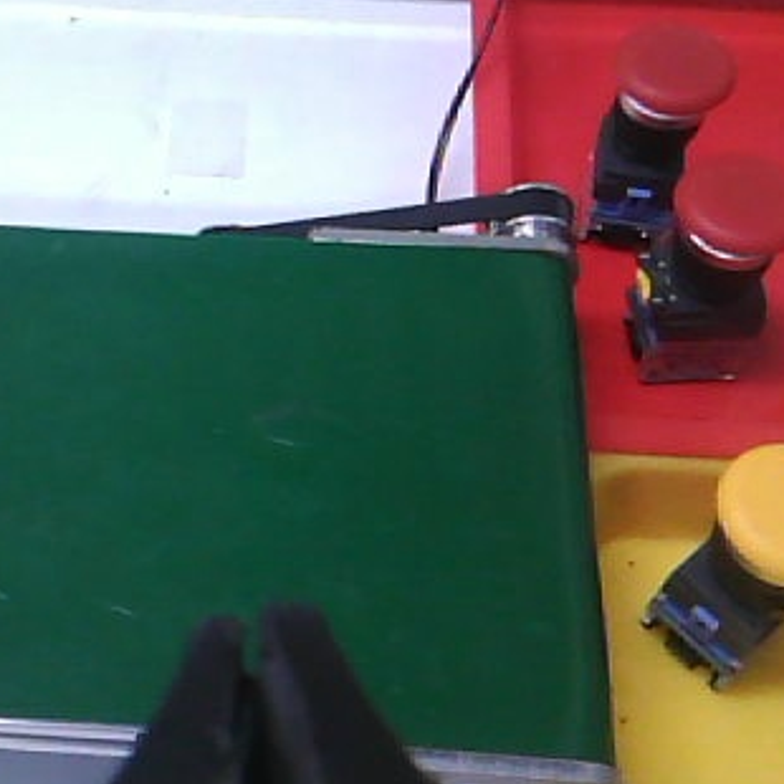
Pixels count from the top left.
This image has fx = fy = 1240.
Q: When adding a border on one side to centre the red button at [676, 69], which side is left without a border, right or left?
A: left
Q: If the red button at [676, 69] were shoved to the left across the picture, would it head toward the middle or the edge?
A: the middle
